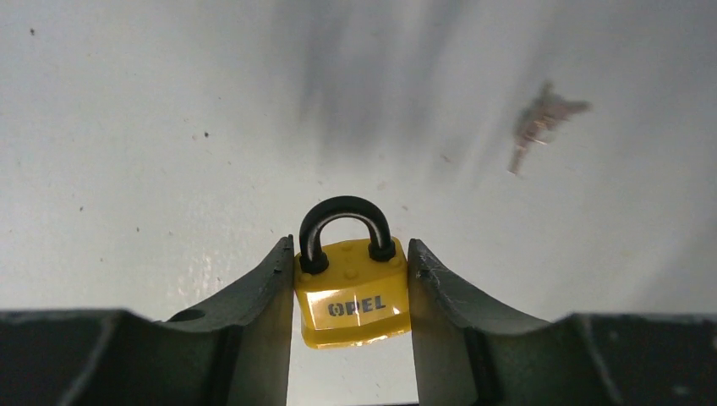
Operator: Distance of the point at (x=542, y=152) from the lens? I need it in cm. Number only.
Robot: 20.9
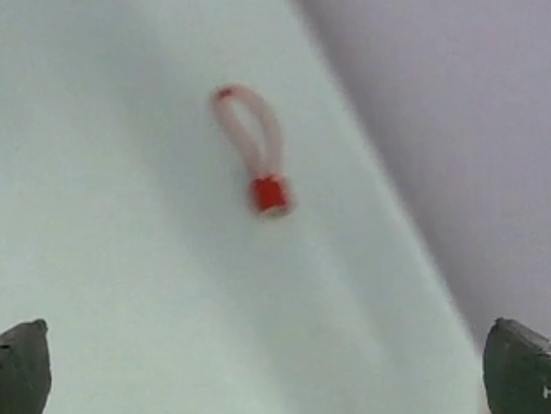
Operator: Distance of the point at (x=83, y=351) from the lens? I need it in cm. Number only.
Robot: 46.8
